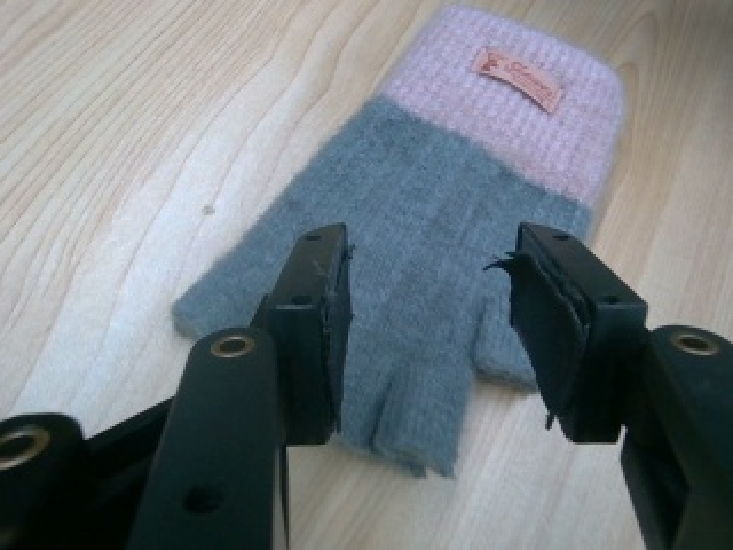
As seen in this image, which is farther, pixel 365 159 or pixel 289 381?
pixel 365 159

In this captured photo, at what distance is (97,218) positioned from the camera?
17.7cm

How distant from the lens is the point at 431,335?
157mm

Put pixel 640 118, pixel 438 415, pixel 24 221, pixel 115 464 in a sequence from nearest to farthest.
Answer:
1. pixel 115 464
2. pixel 438 415
3. pixel 24 221
4. pixel 640 118

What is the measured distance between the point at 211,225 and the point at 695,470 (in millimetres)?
160

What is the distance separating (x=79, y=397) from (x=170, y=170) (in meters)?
0.08

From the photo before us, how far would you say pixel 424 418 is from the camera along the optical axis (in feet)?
0.48

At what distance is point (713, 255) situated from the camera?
0.629 feet

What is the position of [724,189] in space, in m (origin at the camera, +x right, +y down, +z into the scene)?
(0.155, -0.037, 0.204)

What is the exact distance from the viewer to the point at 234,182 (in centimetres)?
18.6

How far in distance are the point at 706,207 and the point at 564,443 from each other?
12.2 cm

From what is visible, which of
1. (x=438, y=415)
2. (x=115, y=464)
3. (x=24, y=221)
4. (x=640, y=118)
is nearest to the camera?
(x=115, y=464)

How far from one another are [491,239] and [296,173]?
0.08 meters

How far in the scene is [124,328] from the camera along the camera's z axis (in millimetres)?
164

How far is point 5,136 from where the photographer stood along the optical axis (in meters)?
0.19

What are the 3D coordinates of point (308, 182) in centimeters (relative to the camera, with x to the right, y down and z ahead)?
(-1.9, -3.1, 16.9)

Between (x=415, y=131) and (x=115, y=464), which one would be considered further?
(x=415, y=131)

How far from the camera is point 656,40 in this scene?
0.772ft

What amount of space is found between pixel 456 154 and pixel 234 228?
82 mm

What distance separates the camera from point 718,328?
0.591 feet

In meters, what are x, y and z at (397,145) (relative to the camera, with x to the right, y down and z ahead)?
(0.011, -0.043, 0.166)

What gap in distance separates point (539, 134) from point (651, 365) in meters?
0.11

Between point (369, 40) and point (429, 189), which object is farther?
point (369, 40)
